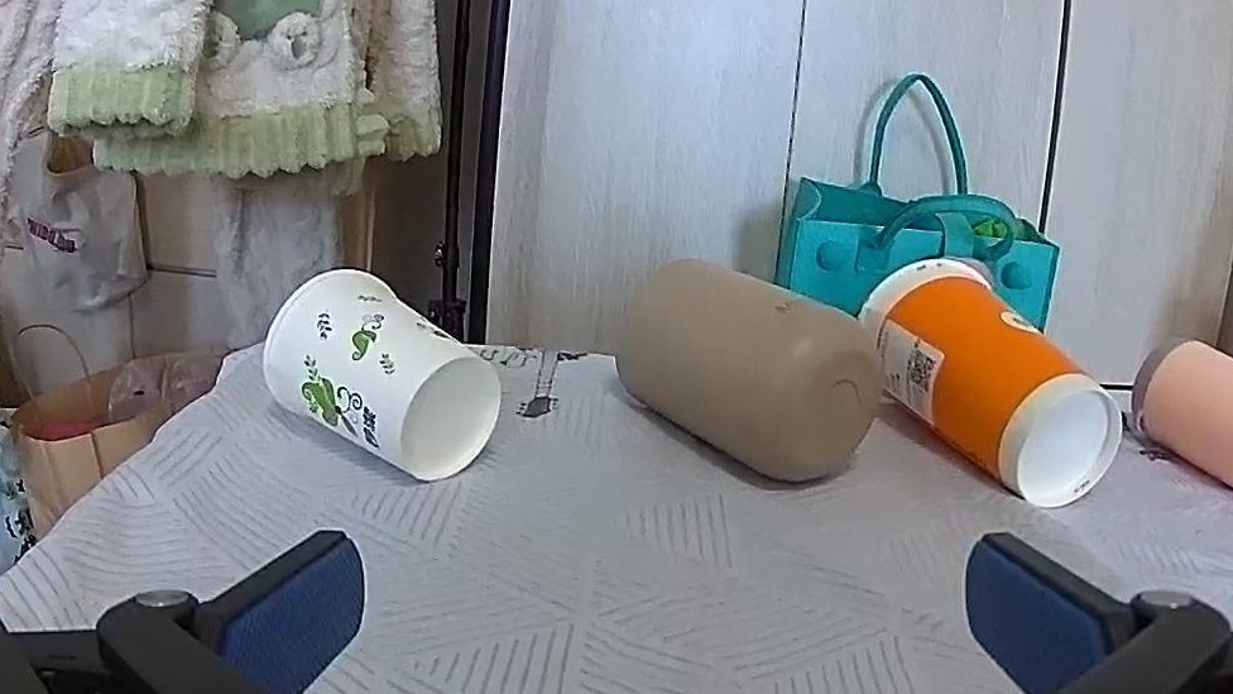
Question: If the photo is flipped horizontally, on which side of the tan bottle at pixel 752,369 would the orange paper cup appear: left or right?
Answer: left

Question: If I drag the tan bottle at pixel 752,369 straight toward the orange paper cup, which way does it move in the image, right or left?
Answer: right

